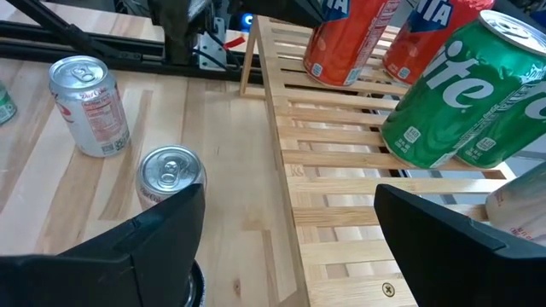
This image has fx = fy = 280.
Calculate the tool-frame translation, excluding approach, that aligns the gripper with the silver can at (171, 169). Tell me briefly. The gripper should go 10.1 cm left and 4.9 cm down.
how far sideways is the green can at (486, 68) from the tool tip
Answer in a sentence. The lateral move that lines the hand up with the green can at (486, 68) is 12.8 cm right.
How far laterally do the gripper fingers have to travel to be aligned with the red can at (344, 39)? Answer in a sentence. In the left-right direction, the red can at (344, 39) is displaced from the claw by 5.4 cm right.
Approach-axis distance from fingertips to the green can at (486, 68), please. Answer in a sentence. The axial distance from the jaws to the green can at (486, 68) is 8.8 cm.
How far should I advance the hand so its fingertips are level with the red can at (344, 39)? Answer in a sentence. The along-axis distance from the fingertips to the red can at (344, 39) works out to 16.9 cm.
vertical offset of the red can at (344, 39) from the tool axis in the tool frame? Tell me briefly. It's 6.2 cm up in the gripper's frame.
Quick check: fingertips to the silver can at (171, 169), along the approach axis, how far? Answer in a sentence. Along the gripper's pointing direction, the silver can at (171, 169) lies ahead of the fingertips by 13.5 cm.
